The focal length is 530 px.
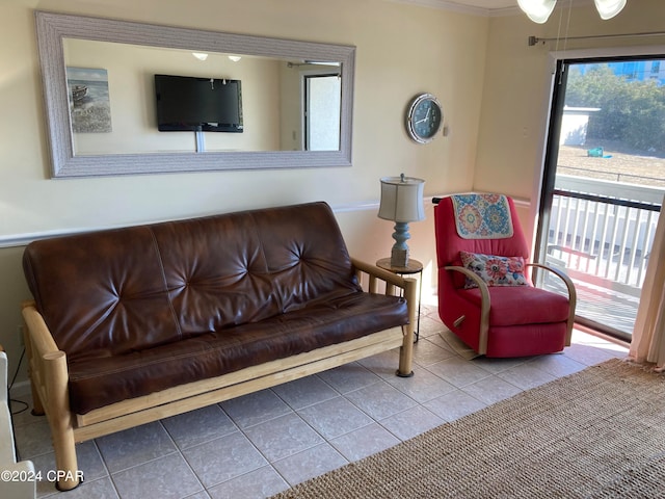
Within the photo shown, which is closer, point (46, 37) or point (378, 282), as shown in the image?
point (46, 37)

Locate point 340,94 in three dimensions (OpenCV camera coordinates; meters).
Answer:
(0.05, -1.05, 3.61)

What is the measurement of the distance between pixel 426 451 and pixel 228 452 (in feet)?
2.99

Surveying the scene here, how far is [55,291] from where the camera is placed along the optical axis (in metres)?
2.48

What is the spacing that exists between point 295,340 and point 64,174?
4.86 ft

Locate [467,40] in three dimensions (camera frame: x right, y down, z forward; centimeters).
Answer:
(106, -165, 420)

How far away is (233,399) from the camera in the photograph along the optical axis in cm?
289

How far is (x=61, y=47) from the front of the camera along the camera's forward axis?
2.64 m

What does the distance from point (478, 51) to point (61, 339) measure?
366 centimetres

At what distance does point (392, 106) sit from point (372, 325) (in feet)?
5.91

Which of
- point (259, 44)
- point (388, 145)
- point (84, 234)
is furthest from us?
point (388, 145)

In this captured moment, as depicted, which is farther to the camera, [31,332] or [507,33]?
[507,33]

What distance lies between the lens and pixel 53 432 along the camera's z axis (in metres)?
2.12

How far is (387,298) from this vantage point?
307 centimetres

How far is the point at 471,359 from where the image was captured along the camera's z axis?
3385 millimetres

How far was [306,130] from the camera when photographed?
11.5 feet

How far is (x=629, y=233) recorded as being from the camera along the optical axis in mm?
3785

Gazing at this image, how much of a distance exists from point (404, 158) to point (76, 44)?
2.35 m

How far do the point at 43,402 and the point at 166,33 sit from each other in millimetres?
1984

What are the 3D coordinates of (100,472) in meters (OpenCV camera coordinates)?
(-1.00, 0.96, 2.29)

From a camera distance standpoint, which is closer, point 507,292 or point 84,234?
point 84,234

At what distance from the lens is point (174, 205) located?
3154mm

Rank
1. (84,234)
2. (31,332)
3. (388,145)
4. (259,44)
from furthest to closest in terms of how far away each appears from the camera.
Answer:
(388,145) > (259,44) > (84,234) > (31,332)
